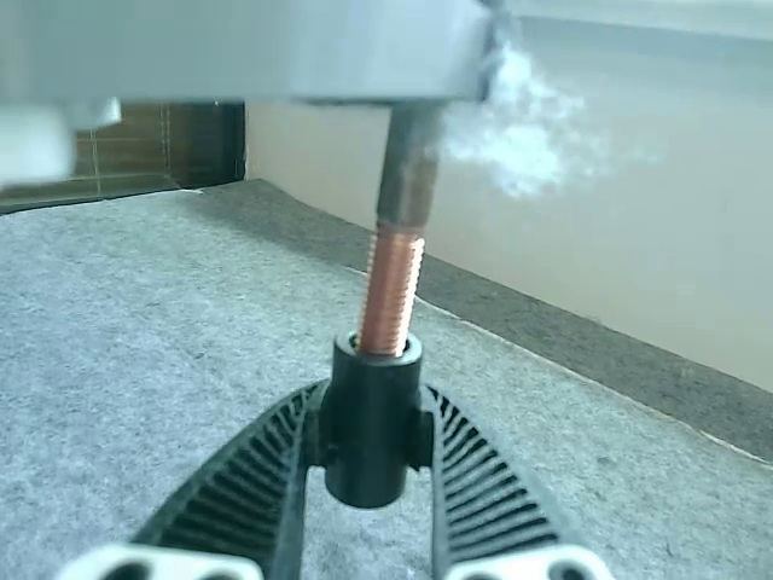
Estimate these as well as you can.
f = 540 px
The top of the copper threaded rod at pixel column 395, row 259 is 18 centimeters above the table.
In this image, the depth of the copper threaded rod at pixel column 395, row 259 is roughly 11 centimeters.
